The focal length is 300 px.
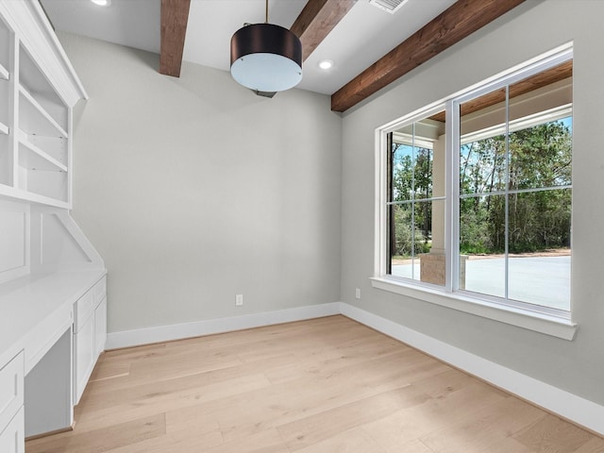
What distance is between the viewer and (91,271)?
2.72 meters

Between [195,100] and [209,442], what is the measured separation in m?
3.06

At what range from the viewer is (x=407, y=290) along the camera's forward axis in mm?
3094

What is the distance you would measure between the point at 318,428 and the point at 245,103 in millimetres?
3220

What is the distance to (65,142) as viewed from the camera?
264 cm

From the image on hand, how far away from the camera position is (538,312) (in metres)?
2.14

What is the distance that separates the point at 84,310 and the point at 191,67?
2566 mm

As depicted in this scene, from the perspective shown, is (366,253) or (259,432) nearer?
(259,432)

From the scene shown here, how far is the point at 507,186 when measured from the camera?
2.39 metres

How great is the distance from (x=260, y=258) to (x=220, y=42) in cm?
227

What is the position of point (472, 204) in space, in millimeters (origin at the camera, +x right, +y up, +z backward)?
(1477, 192, -2643)

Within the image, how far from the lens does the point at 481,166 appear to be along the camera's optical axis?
101 inches

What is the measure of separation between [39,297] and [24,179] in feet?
4.04

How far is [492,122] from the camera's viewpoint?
8.25 ft

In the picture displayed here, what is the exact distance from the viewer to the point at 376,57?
3.16 metres

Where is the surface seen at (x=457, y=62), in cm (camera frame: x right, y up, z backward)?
(132, 139, -259)

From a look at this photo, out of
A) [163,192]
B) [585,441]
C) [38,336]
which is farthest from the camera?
[163,192]

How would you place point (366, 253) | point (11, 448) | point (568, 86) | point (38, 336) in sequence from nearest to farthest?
point (11, 448)
point (38, 336)
point (568, 86)
point (366, 253)

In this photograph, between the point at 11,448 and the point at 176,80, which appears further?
the point at 176,80

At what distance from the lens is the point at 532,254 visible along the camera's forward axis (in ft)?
7.34

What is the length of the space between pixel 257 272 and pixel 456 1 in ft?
10.2

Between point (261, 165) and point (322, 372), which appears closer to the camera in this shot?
point (322, 372)

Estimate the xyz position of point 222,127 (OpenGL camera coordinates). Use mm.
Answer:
(-889, 1099, -3398)
